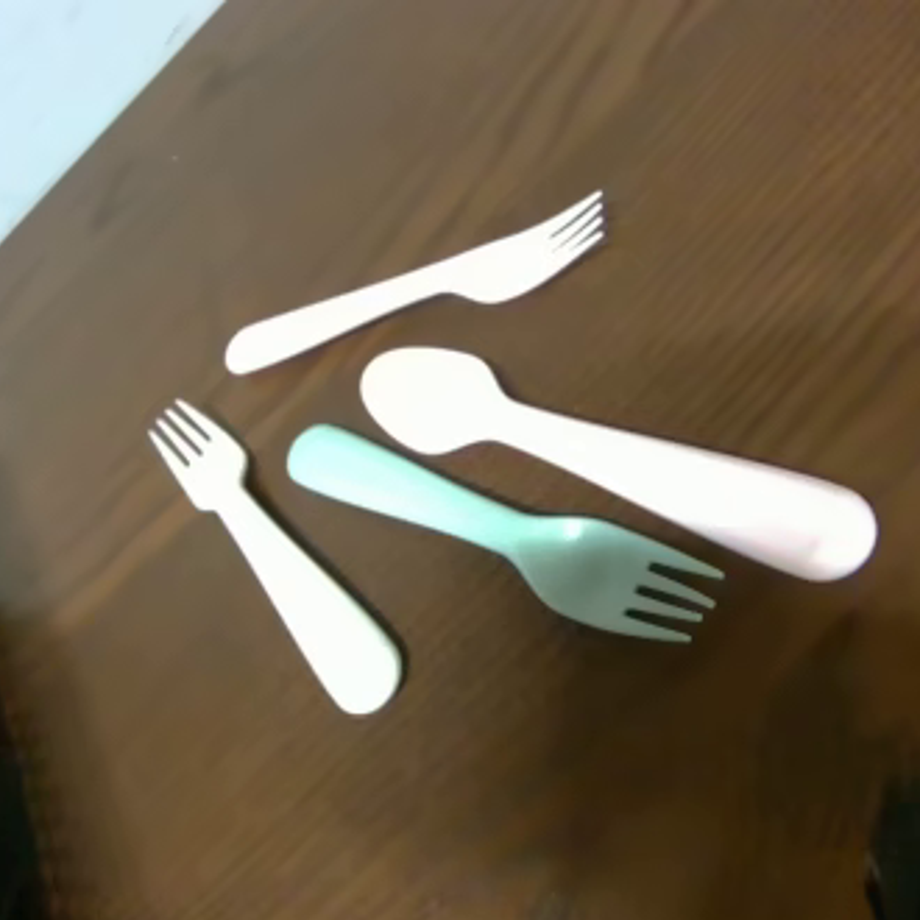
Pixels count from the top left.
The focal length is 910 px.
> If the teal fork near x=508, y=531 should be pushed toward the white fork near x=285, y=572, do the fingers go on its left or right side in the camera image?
Right
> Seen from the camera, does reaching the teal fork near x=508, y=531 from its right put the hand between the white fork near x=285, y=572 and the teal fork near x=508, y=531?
No
